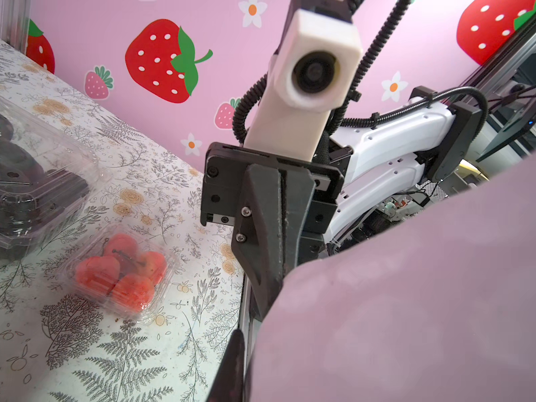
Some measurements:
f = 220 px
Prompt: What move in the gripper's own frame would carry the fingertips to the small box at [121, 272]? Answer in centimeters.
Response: Go 14.4 cm left, 8.0 cm down and 12.7 cm forward.

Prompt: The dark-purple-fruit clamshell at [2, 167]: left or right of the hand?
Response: From what I can see, left.

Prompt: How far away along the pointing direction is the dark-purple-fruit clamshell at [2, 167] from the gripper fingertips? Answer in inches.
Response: That'd be 5.5 in.

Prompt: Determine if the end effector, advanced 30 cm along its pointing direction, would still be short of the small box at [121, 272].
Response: no

